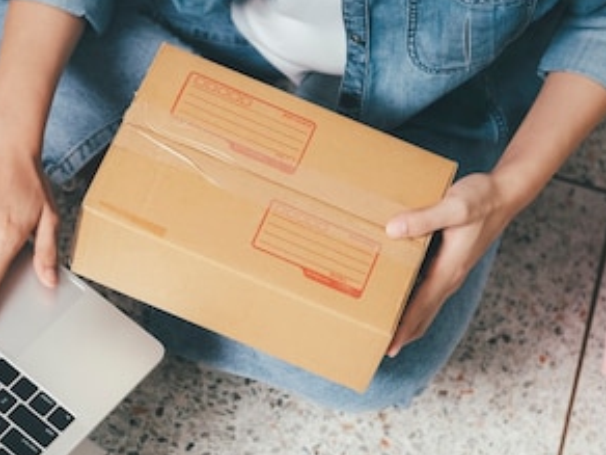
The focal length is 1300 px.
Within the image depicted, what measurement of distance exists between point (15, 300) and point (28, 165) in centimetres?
10

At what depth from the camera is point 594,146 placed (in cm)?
146

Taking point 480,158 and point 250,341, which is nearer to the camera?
point 250,341

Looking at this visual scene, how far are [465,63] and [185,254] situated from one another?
13.2 inches

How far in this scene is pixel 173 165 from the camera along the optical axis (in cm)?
88

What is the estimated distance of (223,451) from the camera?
1.23 m

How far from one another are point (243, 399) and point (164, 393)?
77 mm

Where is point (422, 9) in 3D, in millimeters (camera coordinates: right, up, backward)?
(93, 171, -1038)

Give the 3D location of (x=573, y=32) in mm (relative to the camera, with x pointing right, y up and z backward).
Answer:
(219, 158, -1080)

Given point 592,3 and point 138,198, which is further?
point 592,3

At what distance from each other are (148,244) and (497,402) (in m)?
0.55

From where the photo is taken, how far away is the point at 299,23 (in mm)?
1115

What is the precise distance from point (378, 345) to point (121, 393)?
0.22m

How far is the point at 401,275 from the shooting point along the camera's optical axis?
34.4 inches

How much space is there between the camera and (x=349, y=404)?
3.91 ft

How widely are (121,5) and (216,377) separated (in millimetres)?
367

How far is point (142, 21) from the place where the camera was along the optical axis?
3.84 ft

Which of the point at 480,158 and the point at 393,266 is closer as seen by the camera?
the point at 393,266

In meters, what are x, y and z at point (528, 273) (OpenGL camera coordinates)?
(0.24, -0.05, -1.38)

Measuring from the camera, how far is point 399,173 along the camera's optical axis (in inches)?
35.8

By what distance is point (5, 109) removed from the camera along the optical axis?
3.29ft
